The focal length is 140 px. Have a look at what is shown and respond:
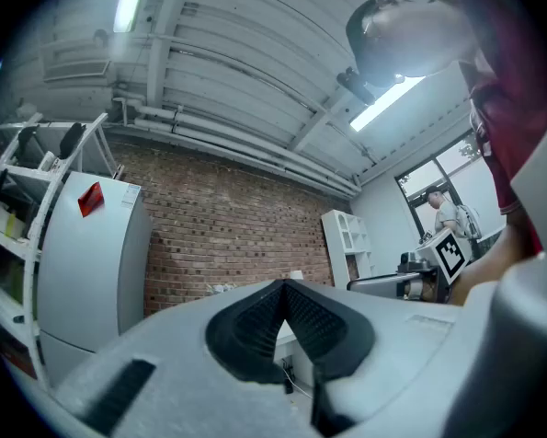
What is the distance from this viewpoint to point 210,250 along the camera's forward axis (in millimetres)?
1212

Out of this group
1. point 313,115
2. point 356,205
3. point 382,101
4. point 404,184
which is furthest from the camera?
point 356,205

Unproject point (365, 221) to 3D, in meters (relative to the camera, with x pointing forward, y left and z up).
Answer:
(2.598, -1.931, -0.060)

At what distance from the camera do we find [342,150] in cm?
210.9

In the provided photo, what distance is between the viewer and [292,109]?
4.857 feet

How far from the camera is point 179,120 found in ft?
3.50

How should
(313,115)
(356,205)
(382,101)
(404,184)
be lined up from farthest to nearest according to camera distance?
1. (356,205)
2. (404,184)
3. (313,115)
4. (382,101)

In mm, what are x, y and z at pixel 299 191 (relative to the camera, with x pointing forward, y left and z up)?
(2207, -418, 442)

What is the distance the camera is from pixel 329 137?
1871mm

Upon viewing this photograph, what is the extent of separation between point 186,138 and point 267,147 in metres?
0.94

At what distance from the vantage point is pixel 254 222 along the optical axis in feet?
5.14

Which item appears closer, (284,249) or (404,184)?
(284,249)

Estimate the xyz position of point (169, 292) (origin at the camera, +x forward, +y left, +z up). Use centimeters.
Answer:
(91.1, 83.9, -59.4)

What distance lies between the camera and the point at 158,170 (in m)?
1.18

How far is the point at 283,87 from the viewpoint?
1.20 m

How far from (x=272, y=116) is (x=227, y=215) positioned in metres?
1.39

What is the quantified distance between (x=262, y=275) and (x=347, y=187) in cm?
238.0

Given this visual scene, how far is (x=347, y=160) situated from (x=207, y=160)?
2.40 meters

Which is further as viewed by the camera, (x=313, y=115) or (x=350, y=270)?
(x=350, y=270)

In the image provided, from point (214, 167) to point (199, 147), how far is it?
34.9 cm

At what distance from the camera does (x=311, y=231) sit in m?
2.00

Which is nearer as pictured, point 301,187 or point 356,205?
point 301,187

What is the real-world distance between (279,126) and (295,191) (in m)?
1.00
